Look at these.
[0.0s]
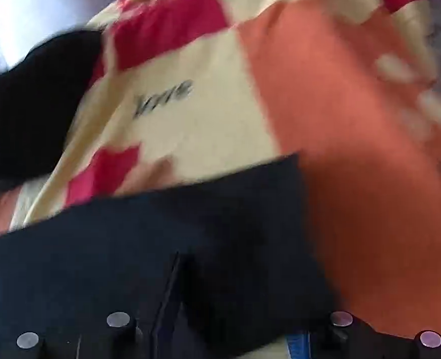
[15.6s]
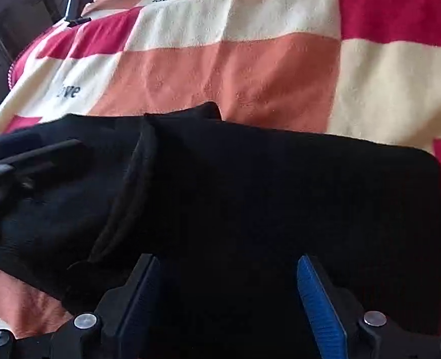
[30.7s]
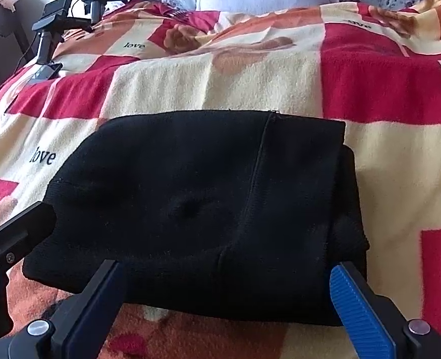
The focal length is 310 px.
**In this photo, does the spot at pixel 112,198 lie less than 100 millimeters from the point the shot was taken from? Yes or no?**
no

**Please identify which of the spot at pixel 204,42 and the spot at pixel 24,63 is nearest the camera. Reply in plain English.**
It's the spot at pixel 204,42.

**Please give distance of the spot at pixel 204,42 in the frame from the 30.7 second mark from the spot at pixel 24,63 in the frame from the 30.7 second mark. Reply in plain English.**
Straight line: 1608 millimeters.

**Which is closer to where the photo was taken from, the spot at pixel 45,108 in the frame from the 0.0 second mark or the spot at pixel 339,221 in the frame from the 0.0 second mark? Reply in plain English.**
The nearer one is the spot at pixel 339,221 in the frame from the 0.0 second mark.

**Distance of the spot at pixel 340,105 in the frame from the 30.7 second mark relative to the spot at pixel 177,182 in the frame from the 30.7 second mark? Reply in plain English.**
Approximately 154 millimeters.

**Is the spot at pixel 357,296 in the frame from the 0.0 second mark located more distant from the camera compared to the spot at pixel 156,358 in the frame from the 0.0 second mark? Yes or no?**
yes

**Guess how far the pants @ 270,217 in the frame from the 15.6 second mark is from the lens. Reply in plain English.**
Roughly 128 millimeters.

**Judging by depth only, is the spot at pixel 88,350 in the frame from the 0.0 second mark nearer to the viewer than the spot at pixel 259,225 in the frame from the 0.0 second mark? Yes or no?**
yes

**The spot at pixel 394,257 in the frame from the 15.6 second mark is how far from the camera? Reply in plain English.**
It's 106 millimeters away.

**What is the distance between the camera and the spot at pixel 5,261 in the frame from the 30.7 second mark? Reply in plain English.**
The spot at pixel 5,261 in the frame from the 30.7 second mark sits about 107 millimeters away.

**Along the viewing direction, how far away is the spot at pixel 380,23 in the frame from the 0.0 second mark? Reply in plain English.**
It's roughly 262 millimeters from the lens.

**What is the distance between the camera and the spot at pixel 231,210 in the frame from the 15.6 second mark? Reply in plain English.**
Around 134 millimeters.

